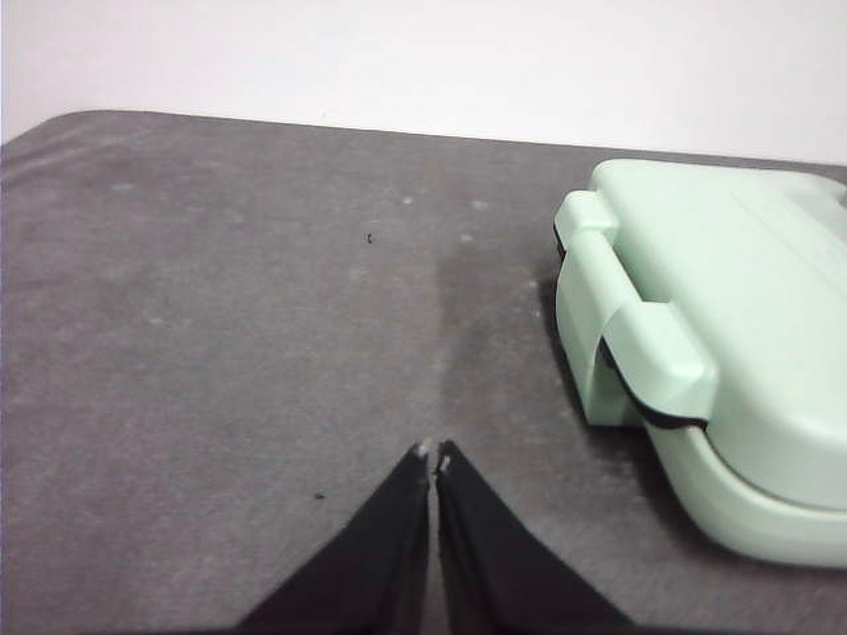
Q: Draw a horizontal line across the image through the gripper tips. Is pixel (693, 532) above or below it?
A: below
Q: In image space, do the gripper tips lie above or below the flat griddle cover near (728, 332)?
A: below
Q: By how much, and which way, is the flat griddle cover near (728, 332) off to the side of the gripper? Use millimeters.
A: 111 mm to the right
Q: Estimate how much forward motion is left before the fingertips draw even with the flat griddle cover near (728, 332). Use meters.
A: 0.108 m
